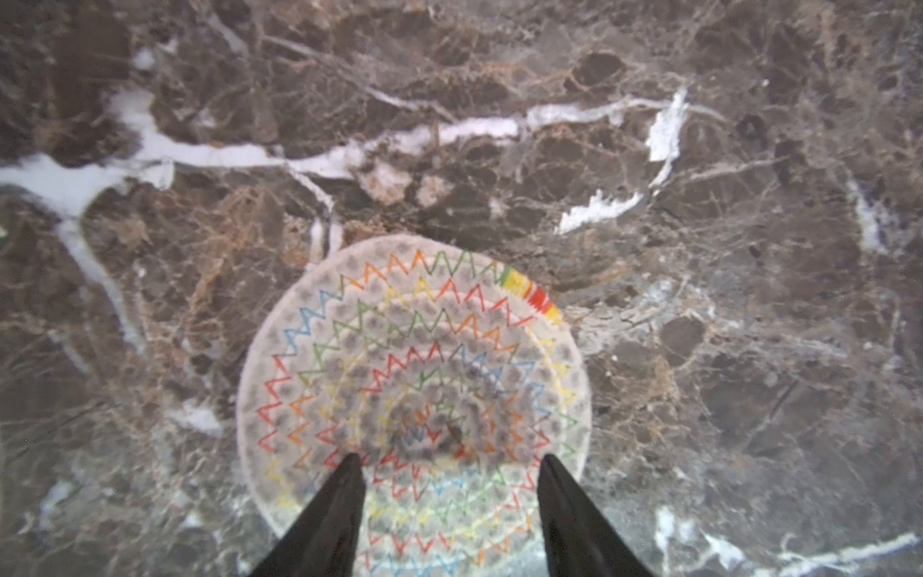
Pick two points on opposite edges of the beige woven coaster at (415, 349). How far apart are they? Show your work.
Real size: about 10.7 cm
Edge pixels: (236, 405), (591, 405)
Apparent size = 591 - 236 = 355 px
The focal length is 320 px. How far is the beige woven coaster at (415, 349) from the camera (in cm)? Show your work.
Distance from the camera = focal length * real size / apparent size = 320 * 10.7 / 355 = 9.6 cm
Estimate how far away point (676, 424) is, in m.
0.115
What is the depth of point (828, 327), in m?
0.118
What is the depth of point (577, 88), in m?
0.098
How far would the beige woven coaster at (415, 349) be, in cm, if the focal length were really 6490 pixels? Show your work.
Distance from the camera = focal length * real size / apparent size = 6490 * 10.7 / 355 = 195.6 cm
